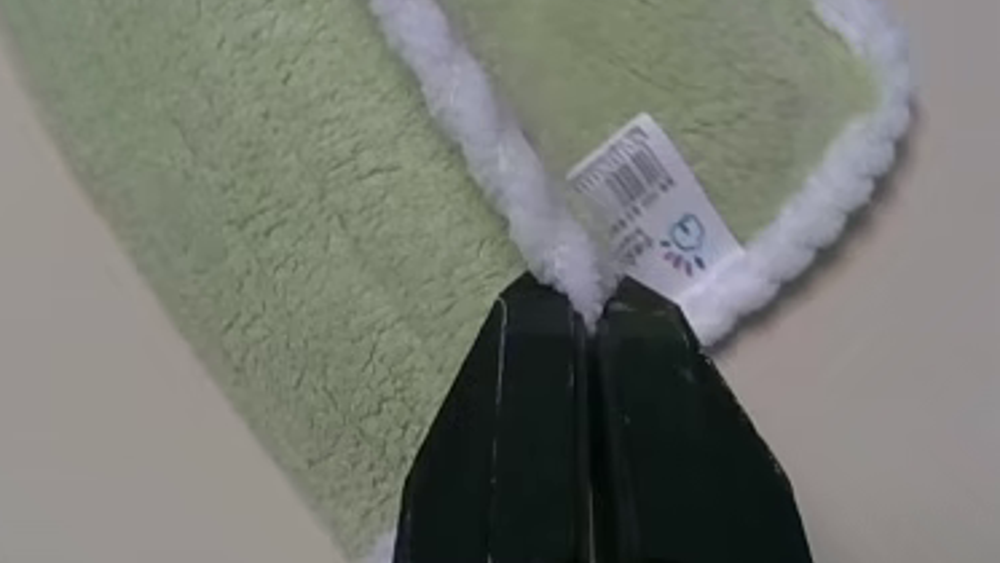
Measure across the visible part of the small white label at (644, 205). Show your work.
True size ≈ 2.7 cm
Edges: (604, 144), (695, 283)
Size in the image = √((695 − 604)² + (283 − 144)²) = 166 px
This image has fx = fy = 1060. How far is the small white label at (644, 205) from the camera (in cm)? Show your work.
Depth = focal length × true size ÷ size in the image = 1060 × 2.7 ÷ 166 = 17.2 cm
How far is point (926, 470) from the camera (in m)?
0.18
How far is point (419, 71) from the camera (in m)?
0.16
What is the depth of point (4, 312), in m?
0.18
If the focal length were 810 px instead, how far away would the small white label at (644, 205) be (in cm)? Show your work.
Depth = focal length × true size ÷ size in the image = 810 × 2.7 ÷ 166 = 13.2 cm
